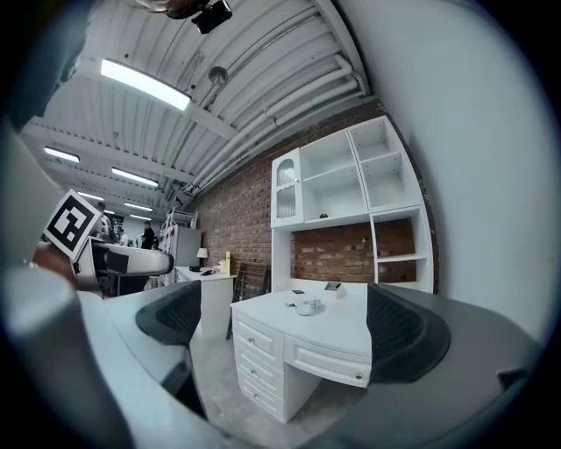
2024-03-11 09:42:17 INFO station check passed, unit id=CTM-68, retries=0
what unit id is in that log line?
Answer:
CTM-68
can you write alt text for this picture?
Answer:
a fisheye view past gripper fingers of a white desk with shelves against a brick wall in a workshop-like room.
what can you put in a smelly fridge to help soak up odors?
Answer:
an open box of baking soda
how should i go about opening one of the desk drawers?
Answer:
grip the knob and pull gently straight out
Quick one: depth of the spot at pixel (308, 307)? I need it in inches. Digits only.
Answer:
21.9
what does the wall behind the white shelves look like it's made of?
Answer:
reddish-brown brick
